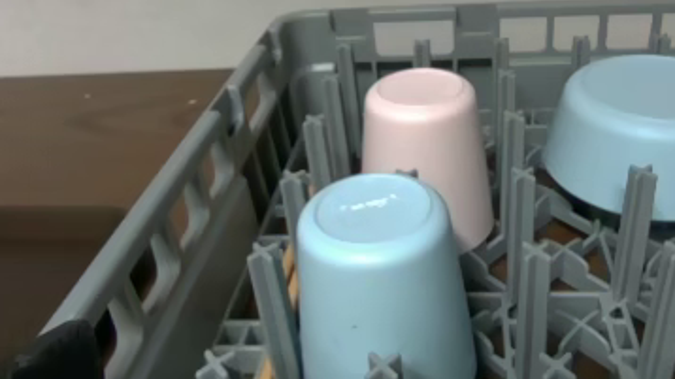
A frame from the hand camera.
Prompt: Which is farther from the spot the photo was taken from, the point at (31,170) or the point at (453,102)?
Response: I'd go with the point at (31,170).

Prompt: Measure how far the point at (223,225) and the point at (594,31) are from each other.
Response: I get 32.8 centimeters.

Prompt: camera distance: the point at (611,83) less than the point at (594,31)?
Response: yep

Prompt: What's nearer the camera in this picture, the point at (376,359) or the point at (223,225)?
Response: The point at (376,359) is nearer the lens.

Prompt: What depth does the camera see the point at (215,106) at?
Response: That's 34.1 centimeters.

